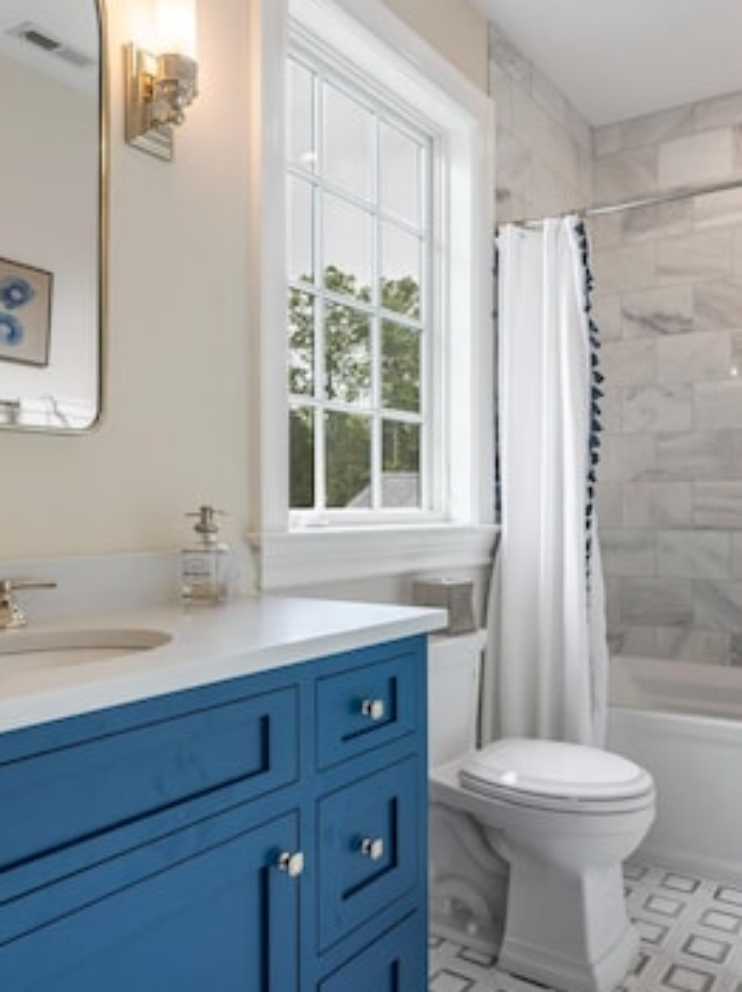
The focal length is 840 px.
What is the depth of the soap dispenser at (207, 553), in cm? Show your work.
Edge pixels: (205, 504), (204, 603)
True size ≈ 18.3 cm
Size in pixels = sqrt((205 - 204)^2 + (603 - 504)^2) = 99 px
Distance from the camera = focal length * true size / size in pixels = 840 * 18.3 / 99 = 155.3 cm
